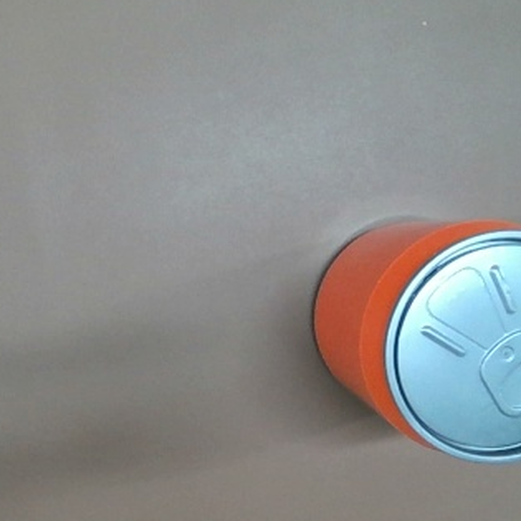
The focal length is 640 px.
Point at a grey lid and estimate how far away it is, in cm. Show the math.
Location: (505, 333)
Endpoints: (501, 232), (501, 460)
Span in the image = 460 - 232 = 228 px
Actual span ≈ 16.3 cm
Distance = focal length * actual span / span in the image = 640 * 16.3 / 228 = 45.8 cm
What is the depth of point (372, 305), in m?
0.468
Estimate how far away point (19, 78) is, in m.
0.592
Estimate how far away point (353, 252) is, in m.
0.566
